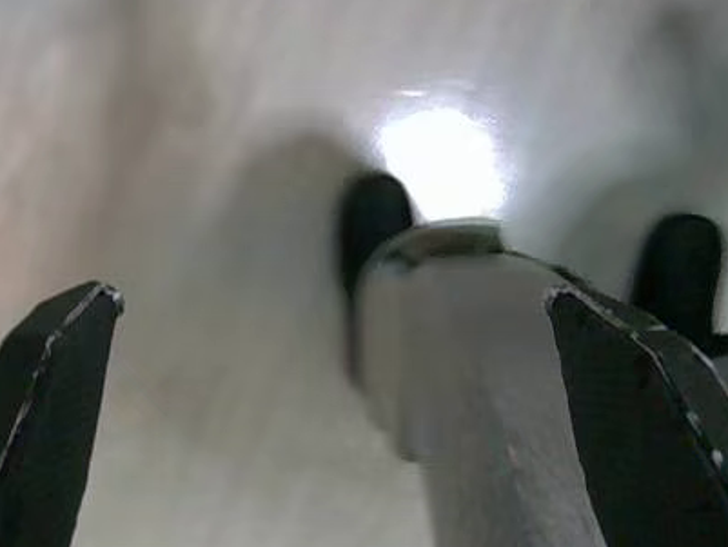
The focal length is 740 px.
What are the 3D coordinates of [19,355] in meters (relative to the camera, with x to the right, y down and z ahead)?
(-0.039, 0.009, 0.082)

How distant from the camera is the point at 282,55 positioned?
0.620 m

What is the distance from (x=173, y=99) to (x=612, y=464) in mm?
591

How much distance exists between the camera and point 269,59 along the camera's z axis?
0.620 m

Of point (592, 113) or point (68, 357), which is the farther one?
point (592, 113)

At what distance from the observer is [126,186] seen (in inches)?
25.30

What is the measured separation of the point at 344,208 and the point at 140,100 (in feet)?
0.661

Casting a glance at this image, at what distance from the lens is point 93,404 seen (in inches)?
3.89

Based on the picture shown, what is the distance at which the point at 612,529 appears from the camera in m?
0.099

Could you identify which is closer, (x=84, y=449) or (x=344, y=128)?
(x=84, y=449)

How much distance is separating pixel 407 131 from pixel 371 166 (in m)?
0.042

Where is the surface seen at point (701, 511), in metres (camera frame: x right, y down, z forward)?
(0.033, 0.023, 0.080)

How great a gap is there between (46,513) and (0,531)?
0.011 m

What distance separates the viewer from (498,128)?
0.635 meters

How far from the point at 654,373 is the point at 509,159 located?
1.862 feet

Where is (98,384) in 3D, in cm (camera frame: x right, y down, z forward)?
(-3.7, 1.5, 10.1)

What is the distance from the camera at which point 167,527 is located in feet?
2.338

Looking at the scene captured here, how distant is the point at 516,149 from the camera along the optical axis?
638mm

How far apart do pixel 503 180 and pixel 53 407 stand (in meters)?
0.591

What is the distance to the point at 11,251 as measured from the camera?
0.651 meters

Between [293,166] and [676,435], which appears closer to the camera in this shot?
[676,435]
